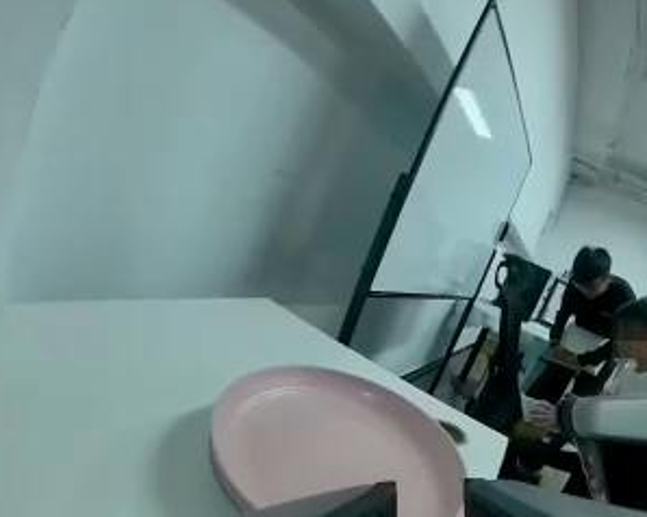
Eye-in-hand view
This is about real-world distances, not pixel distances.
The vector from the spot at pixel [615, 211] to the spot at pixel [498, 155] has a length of fourteen feet.
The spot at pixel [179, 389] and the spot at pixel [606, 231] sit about seventeen feet from each other.
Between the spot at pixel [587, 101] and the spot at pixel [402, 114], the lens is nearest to the spot at pixel [402, 114].
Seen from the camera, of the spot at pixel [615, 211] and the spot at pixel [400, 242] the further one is the spot at pixel [615, 211].
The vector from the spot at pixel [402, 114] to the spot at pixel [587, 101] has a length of ten feet.
